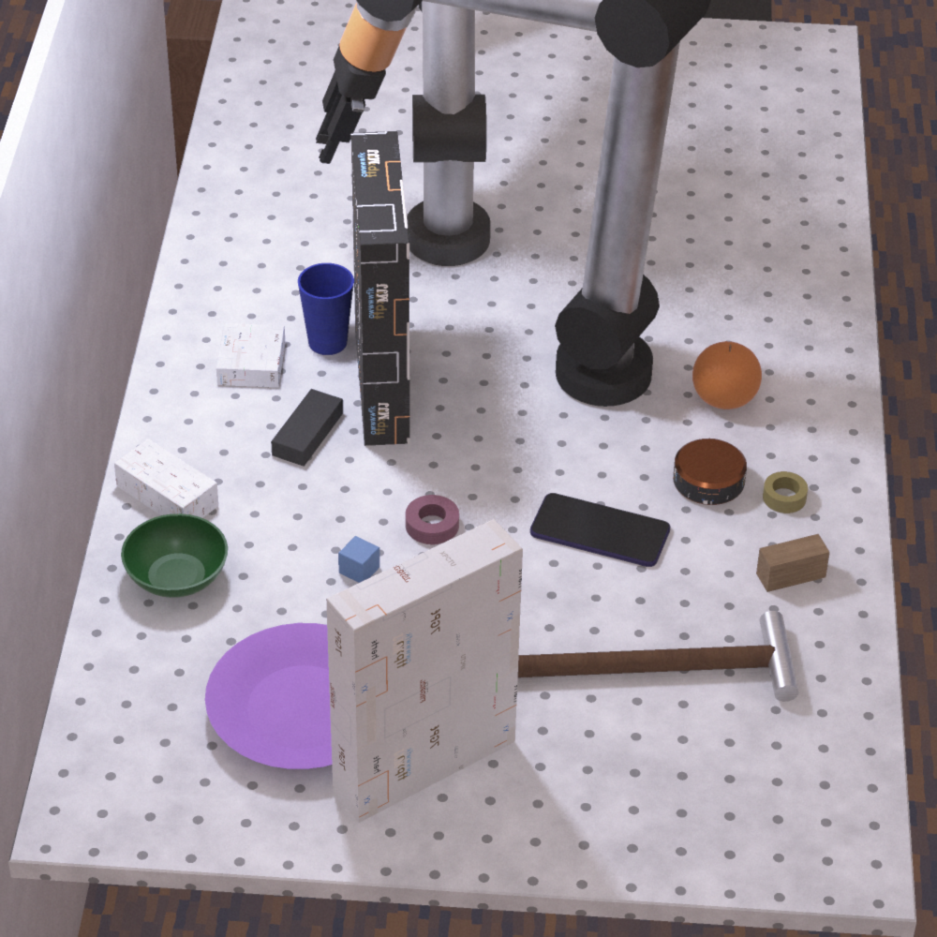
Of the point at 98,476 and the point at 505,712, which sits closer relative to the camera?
the point at 505,712

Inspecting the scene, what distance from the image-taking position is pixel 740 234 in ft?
11.128

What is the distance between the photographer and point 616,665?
281.8 centimetres

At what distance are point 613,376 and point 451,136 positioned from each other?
36.6 centimetres

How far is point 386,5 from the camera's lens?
2.950m

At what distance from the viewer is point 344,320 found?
125.03 inches

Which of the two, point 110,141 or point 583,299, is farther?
point 110,141

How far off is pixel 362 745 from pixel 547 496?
20.79 inches

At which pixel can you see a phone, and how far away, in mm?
[601, 529], 2984 mm

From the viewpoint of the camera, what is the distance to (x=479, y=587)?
2.554 metres

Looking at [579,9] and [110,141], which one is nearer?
[579,9]

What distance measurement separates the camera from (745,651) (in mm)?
2828

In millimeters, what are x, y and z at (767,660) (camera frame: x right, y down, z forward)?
(327, 210, 2828)

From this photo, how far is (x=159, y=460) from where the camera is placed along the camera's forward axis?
3013mm

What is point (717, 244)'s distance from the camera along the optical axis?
3377 mm

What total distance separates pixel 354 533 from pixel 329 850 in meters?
0.457

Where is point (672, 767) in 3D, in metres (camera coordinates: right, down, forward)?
(0.216, 0.317, 2.741)

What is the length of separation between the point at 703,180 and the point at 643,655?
88.9 cm
